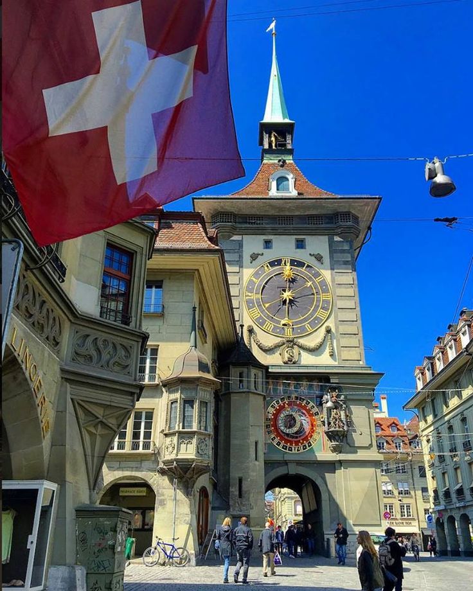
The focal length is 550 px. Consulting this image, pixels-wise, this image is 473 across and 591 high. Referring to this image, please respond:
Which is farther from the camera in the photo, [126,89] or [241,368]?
[241,368]

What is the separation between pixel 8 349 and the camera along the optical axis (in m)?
6.90

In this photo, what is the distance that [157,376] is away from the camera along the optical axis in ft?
65.4

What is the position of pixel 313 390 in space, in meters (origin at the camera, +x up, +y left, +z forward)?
(-5.26, -4.26, 30.78)

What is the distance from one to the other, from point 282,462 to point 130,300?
67.6 ft

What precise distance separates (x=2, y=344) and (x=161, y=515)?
16.6 meters

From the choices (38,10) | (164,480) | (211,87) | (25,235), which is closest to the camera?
(38,10)

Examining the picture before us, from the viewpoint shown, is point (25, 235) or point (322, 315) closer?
point (25, 235)

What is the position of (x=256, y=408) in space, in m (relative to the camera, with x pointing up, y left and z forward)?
(-5.51, -0.99, 27.11)

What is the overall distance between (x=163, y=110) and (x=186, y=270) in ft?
52.0

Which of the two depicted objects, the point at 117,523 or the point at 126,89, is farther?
the point at 117,523

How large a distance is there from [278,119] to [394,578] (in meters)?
41.8

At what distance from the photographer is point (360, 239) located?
36688 millimetres

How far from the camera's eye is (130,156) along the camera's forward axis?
461cm

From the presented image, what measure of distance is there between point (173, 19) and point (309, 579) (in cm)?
1472

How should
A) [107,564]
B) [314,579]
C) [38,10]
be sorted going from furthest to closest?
[314,579] → [107,564] → [38,10]

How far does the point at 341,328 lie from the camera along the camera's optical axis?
106 ft

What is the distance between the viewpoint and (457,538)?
41562 mm

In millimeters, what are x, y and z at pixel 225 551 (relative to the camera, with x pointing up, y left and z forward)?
(-6443, 283, 13961)

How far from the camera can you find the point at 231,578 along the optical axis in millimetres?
14586

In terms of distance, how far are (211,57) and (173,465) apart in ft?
48.6

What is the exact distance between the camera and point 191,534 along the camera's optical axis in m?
17.4

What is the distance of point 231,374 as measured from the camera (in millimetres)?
27562
